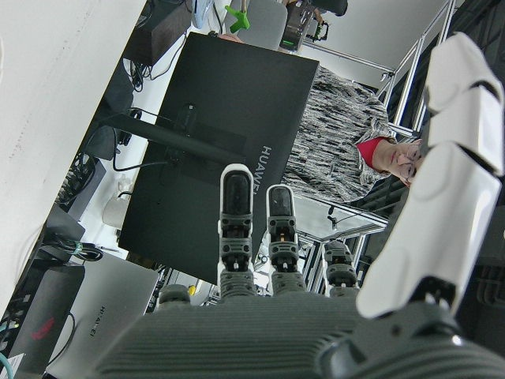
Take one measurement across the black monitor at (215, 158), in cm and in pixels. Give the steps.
Physical size ≈ 51.8 cm
Opposite edges: (179, 270), (252, 47)
Apparent size = √((252 - 179)² + (270 - 47)²) = 235 px
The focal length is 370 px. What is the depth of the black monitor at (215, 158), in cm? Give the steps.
Distance from the camera = focal length · physical size / apparent size = 370 · 51.8 / 235 = 81.6 cm
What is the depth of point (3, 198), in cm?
47.9
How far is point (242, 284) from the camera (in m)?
0.189
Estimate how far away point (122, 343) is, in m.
0.105
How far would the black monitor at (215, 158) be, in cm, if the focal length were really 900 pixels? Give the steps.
Distance from the camera = focal length · physical size / apparent size = 900 · 51.8 / 235 = 198.4 cm
